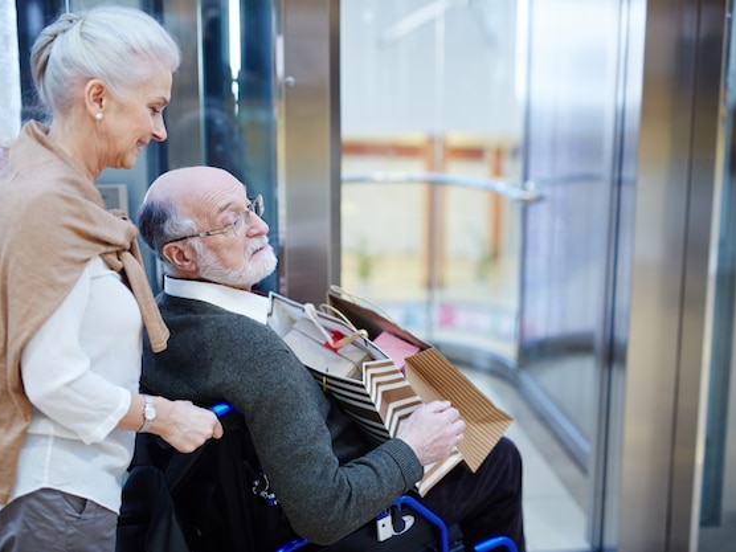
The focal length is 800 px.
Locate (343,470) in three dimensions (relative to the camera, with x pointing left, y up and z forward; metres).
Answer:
(0.04, -0.34, 1.38)

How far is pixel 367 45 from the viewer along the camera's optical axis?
430 cm

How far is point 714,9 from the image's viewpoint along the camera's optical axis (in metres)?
2.04

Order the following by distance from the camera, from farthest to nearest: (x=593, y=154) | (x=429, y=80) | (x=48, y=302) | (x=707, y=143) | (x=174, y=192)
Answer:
(x=429, y=80), (x=593, y=154), (x=707, y=143), (x=174, y=192), (x=48, y=302)

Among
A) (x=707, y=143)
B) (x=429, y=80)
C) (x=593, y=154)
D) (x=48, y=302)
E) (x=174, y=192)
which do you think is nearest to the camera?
(x=48, y=302)

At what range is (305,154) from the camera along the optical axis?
6.42 feet

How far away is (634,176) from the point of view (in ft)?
7.02

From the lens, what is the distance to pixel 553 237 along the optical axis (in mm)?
3539

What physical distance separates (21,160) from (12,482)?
0.47 m

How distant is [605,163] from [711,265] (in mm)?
480

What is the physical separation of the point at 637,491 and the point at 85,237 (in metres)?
1.79

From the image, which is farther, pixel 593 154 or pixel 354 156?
pixel 354 156

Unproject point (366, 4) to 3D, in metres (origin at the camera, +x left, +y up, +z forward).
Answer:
(0.01, 1.42, 4.20)

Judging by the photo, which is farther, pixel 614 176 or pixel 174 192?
pixel 614 176

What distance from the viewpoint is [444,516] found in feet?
5.48

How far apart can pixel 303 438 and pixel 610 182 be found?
141 cm

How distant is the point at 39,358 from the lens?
1.09 meters

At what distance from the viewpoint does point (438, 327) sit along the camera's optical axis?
186 inches

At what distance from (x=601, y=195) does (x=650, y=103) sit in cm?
80

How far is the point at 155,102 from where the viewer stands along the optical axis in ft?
4.13

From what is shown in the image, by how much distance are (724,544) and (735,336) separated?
61 centimetres

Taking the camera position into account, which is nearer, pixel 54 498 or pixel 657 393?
pixel 54 498

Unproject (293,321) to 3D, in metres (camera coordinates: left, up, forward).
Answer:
(0.16, -0.09, 1.67)
